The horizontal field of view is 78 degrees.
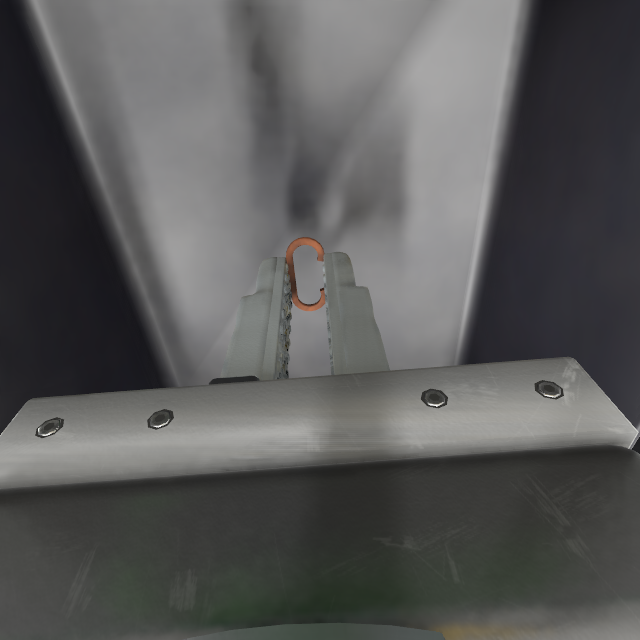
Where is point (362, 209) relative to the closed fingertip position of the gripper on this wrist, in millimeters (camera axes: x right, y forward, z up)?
(25, 16, 32)

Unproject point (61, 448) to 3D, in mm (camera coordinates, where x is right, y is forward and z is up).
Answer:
(-45, 68, -22)

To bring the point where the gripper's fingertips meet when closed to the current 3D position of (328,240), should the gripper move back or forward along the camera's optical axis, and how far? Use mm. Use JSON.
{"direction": "forward", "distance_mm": 25}

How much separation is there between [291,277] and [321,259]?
15 millimetres

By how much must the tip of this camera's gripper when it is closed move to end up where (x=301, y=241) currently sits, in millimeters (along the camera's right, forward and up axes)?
(-2, -11, 12)

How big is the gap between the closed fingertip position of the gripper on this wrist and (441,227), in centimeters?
7.2

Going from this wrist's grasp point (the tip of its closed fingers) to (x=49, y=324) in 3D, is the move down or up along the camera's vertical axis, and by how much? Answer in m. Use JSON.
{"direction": "down", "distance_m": 0.020}

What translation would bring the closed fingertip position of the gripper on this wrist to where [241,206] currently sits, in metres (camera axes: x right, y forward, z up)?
(-0.030, 0.014, 0.033)

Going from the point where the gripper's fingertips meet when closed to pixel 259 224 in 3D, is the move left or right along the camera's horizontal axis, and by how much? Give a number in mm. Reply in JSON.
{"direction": "left", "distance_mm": 23}

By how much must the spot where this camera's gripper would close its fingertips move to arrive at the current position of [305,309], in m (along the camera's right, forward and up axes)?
(-0.001, 0.007, -0.014)

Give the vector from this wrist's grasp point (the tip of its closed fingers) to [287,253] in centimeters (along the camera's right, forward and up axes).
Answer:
(-0.7, -0.8, 0.8)

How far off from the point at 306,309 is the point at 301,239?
3.2 cm

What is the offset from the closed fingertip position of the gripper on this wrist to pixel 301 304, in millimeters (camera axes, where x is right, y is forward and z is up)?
(-2, 5, -12)

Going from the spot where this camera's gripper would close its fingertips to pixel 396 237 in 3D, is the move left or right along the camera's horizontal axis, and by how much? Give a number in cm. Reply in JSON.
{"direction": "right", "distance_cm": 4.2}

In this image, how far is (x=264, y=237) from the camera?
185 millimetres

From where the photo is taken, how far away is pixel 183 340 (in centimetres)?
21.9

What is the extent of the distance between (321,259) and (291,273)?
0.045 feet

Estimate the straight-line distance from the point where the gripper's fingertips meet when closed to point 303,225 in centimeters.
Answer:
3.3

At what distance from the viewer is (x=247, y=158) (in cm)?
16.5

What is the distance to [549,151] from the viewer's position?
140mm
